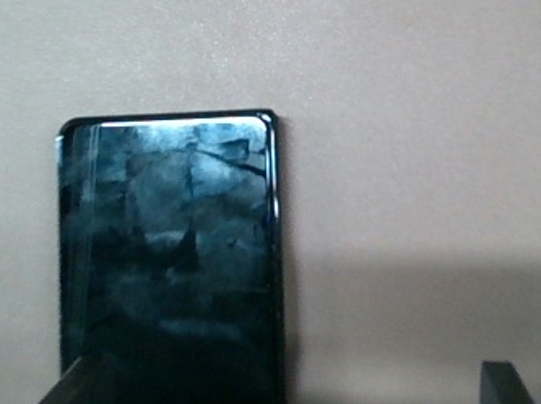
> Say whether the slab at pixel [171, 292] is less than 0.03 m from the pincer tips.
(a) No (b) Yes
(a)
